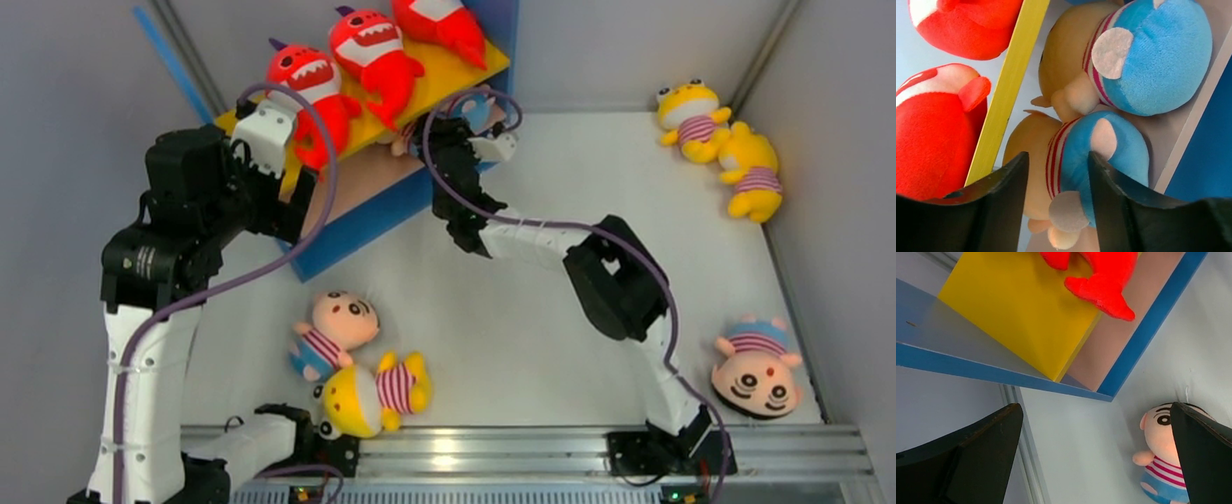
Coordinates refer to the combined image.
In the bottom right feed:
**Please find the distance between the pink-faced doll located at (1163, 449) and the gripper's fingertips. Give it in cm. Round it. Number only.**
28

